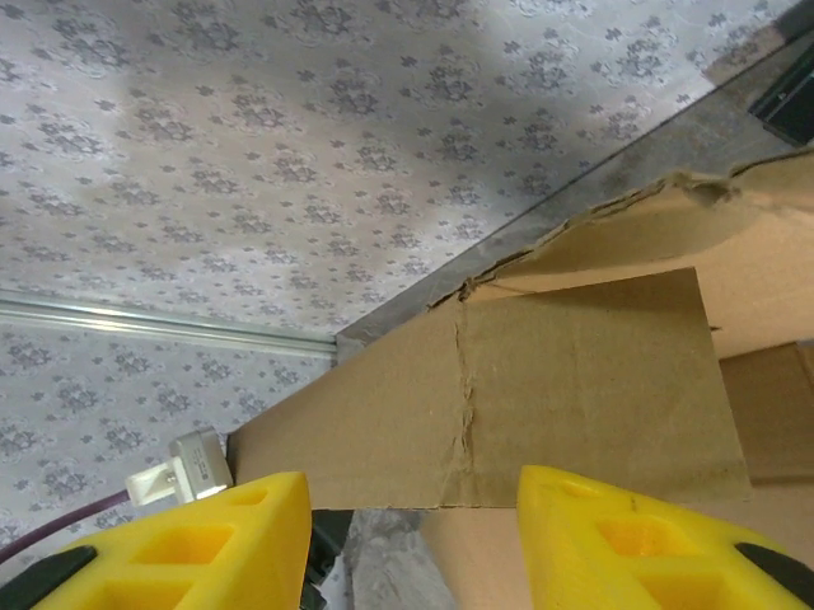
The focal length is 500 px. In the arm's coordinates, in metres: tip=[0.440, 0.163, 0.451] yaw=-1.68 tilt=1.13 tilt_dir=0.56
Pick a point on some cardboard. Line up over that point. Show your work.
Cardboard: at (557, 362)
Going straight down, the gripper lands at: (465, 492)
Gap right in the picture ~ 0.017 m
Gap up in the picture ~ 0.025 m
Picture right, in the arm's axes = (cos(yaw), sin(yaw)) = (cos(-1.68), sin(-1.68)) = (-0.109, -0.994)
Picture up, in the arm's axes = (-sin(yaw), cos(yaw)) = (0.994, -0.109)
Move = gap right * picture right + gap up * picture up = 0.017 * (-0.109, -0.994) + 0.025 * (0.994, -0.109) = (0.023, -0.020) m
New position = tip + move = (0.440, 0.163) + (0.023, -0.020) = (0.463, 0.143) m
Length of the move = sqrt(0.023**2 + (-0.020)**2) = 0.030 m
Lined up before moving (within 0.02 m)? 0.030 >= 0.02, so no
